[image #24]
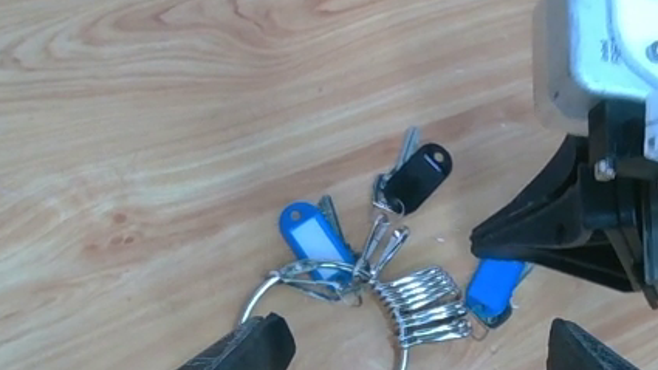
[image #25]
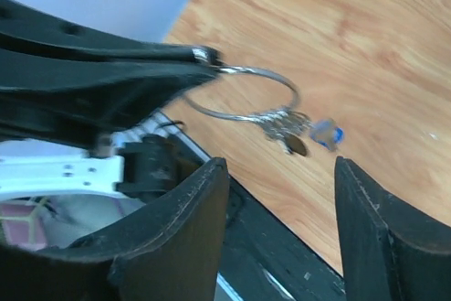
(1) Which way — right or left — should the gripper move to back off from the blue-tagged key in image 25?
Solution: Left.
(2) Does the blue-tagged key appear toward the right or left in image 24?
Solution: Right.
